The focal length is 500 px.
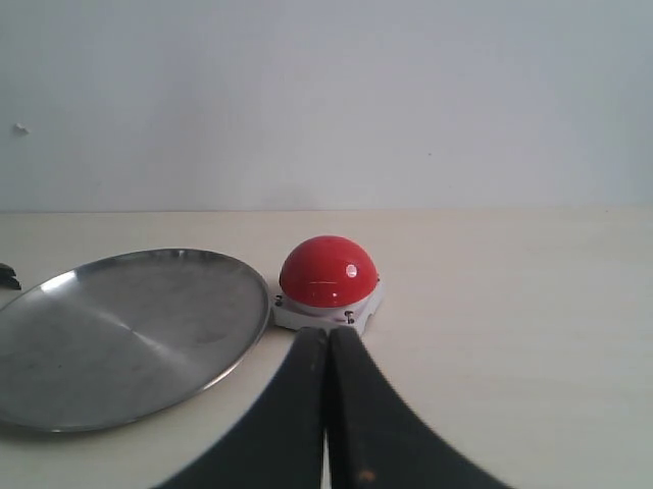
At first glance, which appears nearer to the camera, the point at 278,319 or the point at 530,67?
the point at 278,319

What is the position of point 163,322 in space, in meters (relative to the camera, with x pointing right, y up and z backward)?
(-0.157, -0.095, -0.494)

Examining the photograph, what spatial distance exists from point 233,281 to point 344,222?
20.5cm

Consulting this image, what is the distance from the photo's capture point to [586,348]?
0.437 m

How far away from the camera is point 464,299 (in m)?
0.511

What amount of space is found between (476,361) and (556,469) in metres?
0.108

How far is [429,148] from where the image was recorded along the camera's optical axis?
2.214ft

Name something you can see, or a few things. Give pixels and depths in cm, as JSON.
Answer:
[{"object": "button", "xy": [329, 269], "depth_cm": 45.1}]

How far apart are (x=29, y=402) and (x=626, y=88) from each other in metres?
0.710

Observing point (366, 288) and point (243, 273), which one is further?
point (243, 273)

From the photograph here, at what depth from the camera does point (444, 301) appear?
20.01 inches

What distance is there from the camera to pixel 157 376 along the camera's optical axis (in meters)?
0.424

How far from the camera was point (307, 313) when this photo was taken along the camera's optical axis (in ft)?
1.485

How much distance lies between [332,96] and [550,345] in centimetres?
39.0

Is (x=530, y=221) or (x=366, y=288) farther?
(x=530, y=221)

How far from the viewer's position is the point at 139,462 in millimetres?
347

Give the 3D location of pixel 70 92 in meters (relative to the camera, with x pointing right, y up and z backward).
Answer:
(-0.336, 0.177, -0.672)

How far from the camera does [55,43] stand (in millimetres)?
642
